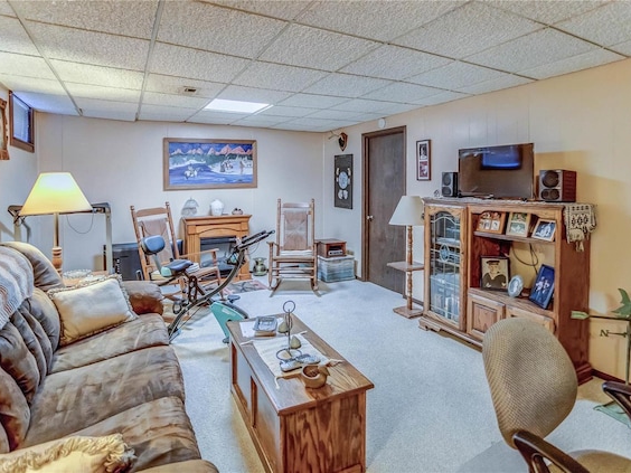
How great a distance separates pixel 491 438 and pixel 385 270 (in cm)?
327

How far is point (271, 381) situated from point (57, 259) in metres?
2.54

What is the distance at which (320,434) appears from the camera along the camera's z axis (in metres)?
1.86

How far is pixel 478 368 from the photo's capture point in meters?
3.06

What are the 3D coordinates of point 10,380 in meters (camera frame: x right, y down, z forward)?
(-1.27, 0.60, 1.68)

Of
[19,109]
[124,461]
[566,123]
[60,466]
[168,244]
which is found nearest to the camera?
[60,466]

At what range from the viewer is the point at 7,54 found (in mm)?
2572

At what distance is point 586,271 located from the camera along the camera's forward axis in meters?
2.89

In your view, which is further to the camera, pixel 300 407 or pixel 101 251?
pixel 101 251

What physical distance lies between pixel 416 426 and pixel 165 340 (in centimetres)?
166

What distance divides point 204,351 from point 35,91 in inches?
109

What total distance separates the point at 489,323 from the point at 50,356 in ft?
10.1

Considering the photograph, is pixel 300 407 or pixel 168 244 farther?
pixel 168 244

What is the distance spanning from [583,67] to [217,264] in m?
4.45

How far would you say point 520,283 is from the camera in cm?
319

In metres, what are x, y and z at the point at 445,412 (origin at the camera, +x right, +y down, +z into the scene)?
(0.82, 1.10, 2.48)

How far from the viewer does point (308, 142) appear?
6.48 metres

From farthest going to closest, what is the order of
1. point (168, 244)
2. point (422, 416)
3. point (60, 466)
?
point (168, 244)
point (422, 416)
point (60, 466)

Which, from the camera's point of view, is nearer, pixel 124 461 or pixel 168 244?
pixel 124 461

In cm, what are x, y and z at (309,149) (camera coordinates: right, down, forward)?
(-10, -143, 649)

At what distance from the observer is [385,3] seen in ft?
6.06

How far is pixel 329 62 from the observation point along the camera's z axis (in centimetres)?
274

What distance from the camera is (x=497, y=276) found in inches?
135
